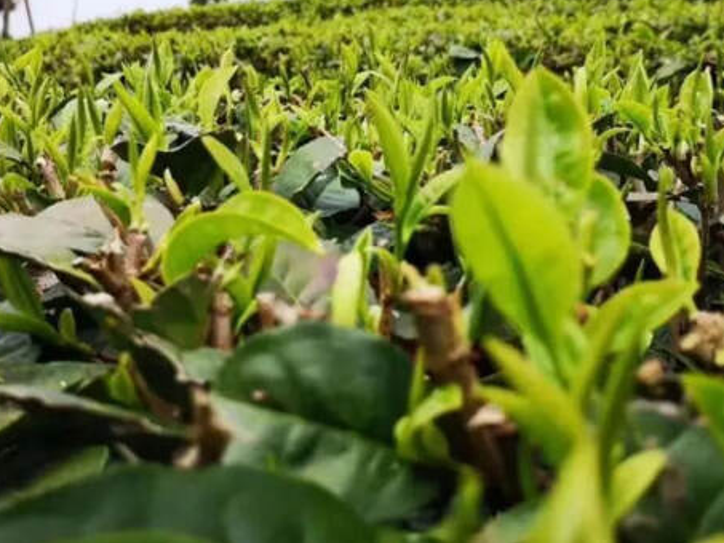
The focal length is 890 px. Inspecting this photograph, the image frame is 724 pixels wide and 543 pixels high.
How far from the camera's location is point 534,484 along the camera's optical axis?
1.79 ft

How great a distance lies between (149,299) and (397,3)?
1336 centimetres

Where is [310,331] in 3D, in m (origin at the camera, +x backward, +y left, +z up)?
(-0.59, 0.03, -0.04)

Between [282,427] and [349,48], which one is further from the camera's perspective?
[349,48]

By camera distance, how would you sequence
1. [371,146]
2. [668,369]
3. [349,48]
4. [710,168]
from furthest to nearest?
[349,48] → [371,146] → [710,168] → [668,369]

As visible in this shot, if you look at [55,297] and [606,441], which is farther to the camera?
[55,297]

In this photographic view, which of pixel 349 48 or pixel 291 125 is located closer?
pixel 291 125

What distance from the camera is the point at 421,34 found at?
4.67 m

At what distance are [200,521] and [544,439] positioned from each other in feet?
0.60

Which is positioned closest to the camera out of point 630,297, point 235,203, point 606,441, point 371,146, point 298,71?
point 606,441

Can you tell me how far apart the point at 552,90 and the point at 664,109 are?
81 centimetres

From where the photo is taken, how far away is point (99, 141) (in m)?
1.58

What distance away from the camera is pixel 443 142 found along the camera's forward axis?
1484mm

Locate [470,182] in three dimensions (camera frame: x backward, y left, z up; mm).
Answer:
(-484, -60, 49)

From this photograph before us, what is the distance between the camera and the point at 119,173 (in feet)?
4.58

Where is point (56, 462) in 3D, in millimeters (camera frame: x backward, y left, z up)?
(-621, 205, -127)

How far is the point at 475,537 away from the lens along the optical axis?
1.64 ft

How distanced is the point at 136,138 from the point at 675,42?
3.04 meters

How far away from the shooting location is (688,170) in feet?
4.13

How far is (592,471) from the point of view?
28 centimetres

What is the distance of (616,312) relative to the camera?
1.61 ft

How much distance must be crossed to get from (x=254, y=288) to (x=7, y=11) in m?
42.7

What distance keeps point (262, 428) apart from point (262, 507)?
93 millimetres
